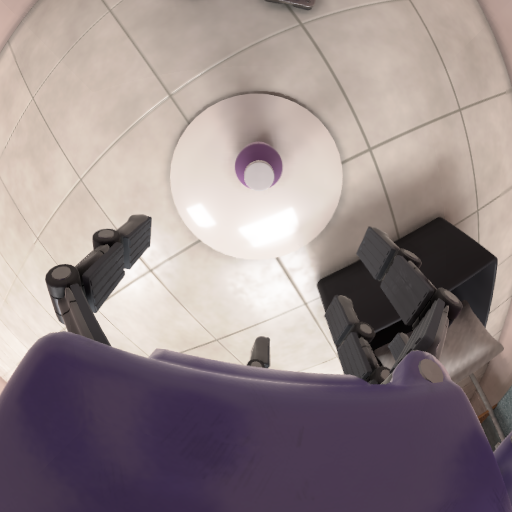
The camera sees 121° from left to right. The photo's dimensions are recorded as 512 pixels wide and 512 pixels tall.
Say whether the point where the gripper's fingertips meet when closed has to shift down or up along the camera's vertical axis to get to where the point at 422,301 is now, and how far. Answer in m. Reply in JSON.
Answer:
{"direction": "down", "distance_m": 0.020}

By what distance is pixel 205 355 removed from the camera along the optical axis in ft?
2.502

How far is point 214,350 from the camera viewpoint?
74.7cm

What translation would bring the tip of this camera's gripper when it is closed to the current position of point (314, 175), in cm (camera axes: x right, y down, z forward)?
(11.7, -15.7, 30.2)

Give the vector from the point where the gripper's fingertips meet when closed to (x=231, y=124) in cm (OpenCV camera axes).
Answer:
(-4.3, -24.2, 25.4)

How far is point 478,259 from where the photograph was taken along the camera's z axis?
1.126 ft

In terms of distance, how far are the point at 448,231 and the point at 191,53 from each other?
68.3 cm

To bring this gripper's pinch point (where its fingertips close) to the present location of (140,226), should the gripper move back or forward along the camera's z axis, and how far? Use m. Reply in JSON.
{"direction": "back", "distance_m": 0.026}

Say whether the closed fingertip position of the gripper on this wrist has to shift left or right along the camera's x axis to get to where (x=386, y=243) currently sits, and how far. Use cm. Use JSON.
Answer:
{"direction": "right", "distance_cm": 7.2}

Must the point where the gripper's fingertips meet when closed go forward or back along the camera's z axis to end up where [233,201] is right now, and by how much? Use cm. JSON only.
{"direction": "forward", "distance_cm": 32.9}

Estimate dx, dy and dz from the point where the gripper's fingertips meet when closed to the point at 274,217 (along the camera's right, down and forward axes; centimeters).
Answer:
(4.0, -7.8, 34.6)

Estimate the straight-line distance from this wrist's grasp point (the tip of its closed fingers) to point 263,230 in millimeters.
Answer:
366

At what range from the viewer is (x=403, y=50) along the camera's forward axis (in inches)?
12.42

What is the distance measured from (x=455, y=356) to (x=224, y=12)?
82.1 centimetres

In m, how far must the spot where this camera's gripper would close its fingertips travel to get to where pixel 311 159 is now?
0.358

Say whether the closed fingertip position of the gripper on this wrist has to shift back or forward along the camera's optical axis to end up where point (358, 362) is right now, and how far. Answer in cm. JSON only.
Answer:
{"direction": "back", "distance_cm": 3.2}

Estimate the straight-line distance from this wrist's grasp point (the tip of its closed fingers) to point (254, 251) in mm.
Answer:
393

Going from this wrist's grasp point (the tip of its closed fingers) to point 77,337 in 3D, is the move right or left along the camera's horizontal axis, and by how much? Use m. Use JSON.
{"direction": "left", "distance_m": 0.025}

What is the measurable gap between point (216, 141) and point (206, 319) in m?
0.480

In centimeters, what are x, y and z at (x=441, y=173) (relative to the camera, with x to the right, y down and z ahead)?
(45.9, -20.4, 45.1)
